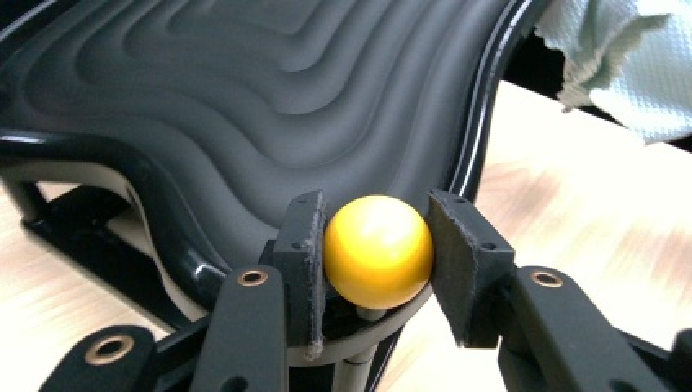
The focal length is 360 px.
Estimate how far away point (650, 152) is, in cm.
43.2
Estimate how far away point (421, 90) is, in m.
0.182
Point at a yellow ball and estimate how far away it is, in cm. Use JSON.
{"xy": [377, 239], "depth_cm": 8.9}
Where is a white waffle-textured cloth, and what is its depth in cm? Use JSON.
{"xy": [624, 38], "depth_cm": 19.3}
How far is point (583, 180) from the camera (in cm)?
37.4
